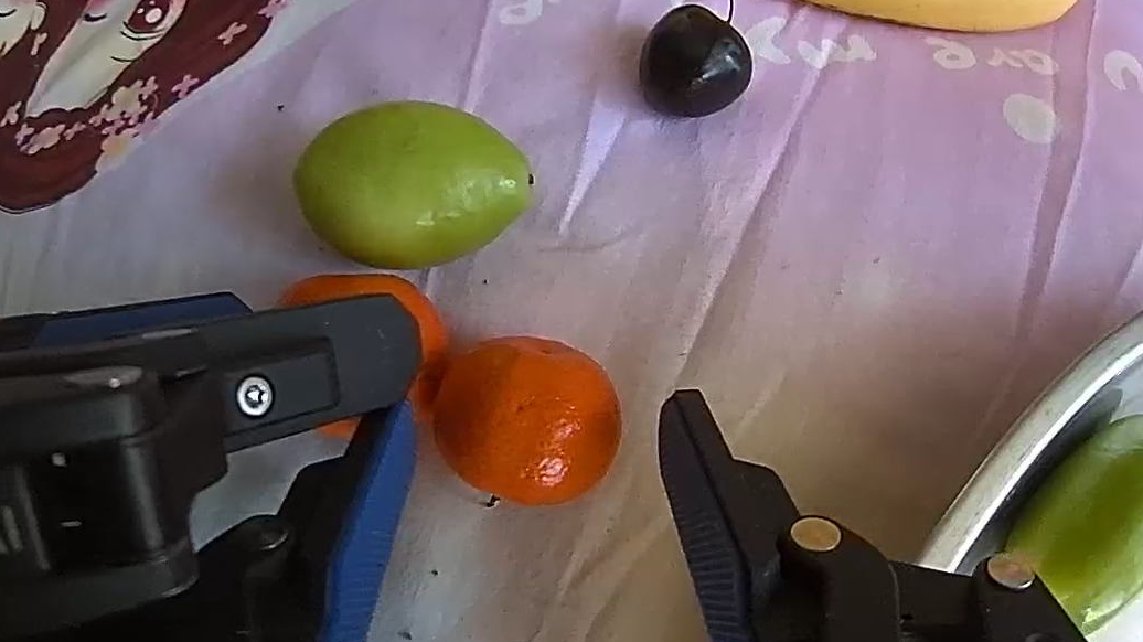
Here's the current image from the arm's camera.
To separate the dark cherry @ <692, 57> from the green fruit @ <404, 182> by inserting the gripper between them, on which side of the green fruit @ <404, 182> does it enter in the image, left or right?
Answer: Right.
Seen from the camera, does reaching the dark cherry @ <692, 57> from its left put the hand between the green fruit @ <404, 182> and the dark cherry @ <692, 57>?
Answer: Yes.
